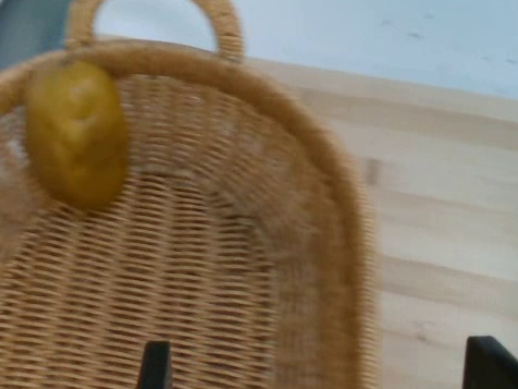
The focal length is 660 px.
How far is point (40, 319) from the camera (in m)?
0.40
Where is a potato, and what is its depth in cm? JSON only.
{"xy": [74, 131], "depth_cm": 36.5}
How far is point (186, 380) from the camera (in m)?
0.37
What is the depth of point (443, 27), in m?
0.52
